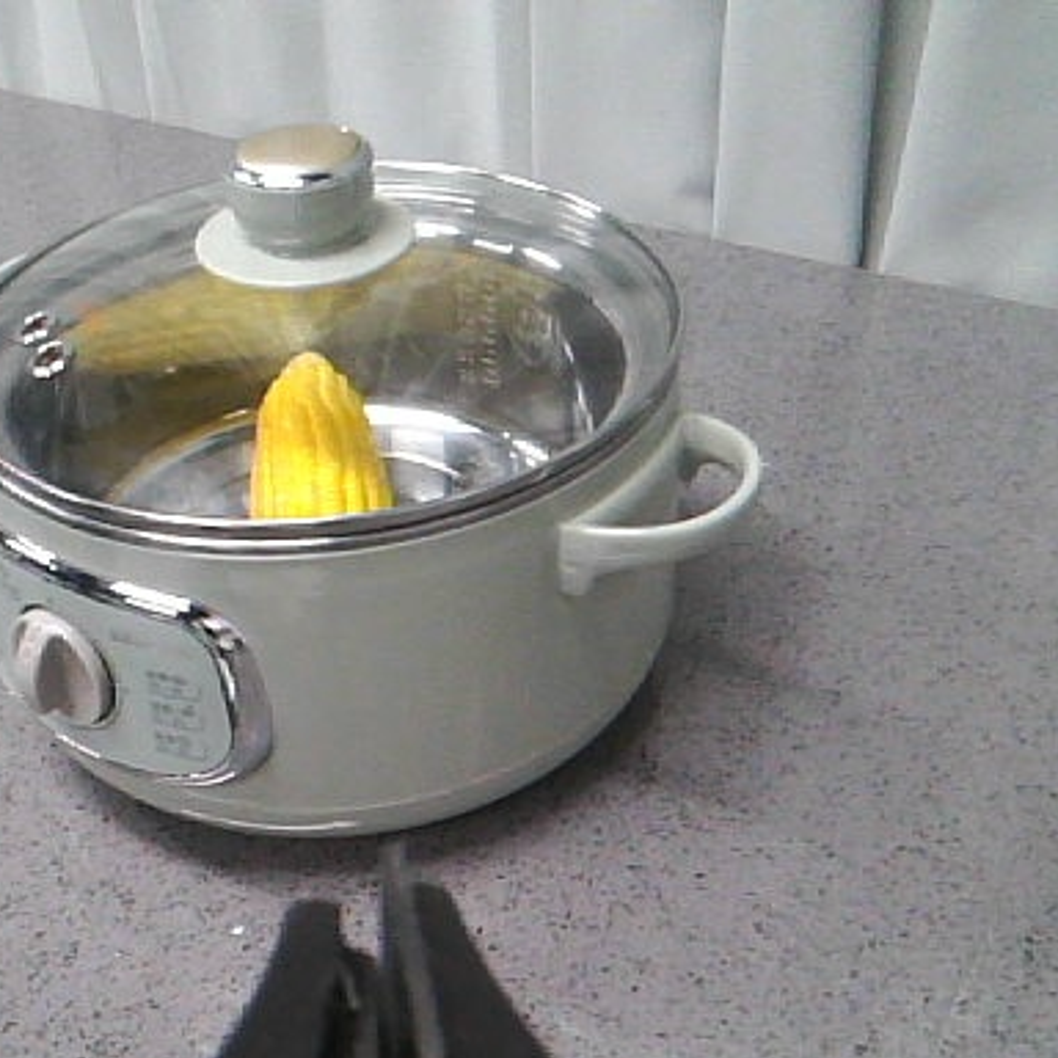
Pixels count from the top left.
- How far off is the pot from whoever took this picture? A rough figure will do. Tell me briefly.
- The scene depth at the pot is 38 cm.
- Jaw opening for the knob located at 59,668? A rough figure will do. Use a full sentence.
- From the image, the width of the knob located at 59,668 is estimated at 4 cm.
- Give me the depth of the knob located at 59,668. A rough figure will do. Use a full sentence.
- Relative to the camera, the knob located at 59,668 sits at a depth of 40 cm.
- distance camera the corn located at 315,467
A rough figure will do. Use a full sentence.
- The distance from the camera to the corn located at 315,467 is 46 cm.
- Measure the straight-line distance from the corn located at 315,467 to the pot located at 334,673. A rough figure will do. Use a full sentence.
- Between the corn located at 315,467 and the pot located at 334,673, the distance is 10 cm.
